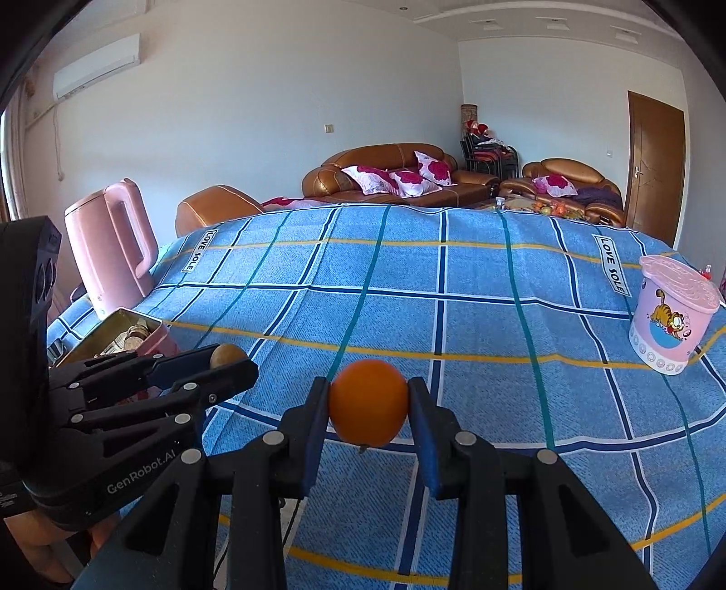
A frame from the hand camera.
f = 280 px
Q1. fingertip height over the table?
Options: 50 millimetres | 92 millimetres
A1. 50 millimetres

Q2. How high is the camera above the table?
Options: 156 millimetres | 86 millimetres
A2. 156 millimetres

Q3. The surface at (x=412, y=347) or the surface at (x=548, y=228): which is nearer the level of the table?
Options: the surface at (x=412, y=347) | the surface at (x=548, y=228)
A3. the surface at (x=412, y=347)

